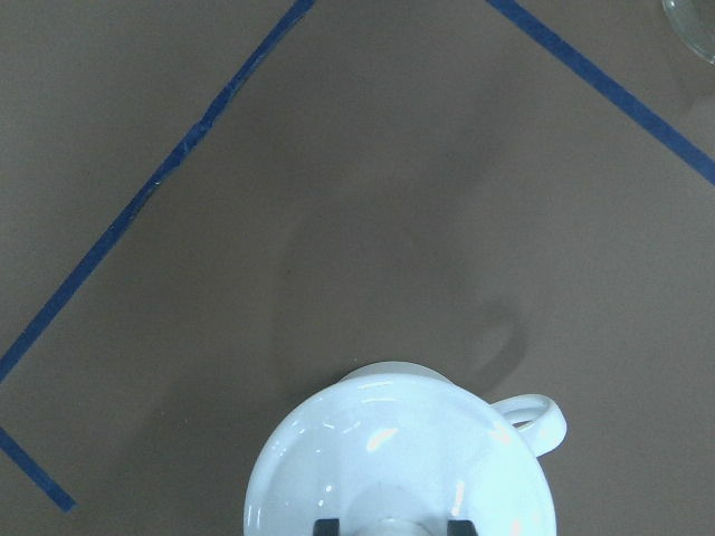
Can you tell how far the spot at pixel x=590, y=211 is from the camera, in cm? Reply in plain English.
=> Its depth is about 28.5 cm.
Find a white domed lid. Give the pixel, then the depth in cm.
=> x=402, y=468, 17.8 cm
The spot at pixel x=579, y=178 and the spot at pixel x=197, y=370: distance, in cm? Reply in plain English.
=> Around 24.6 cm.
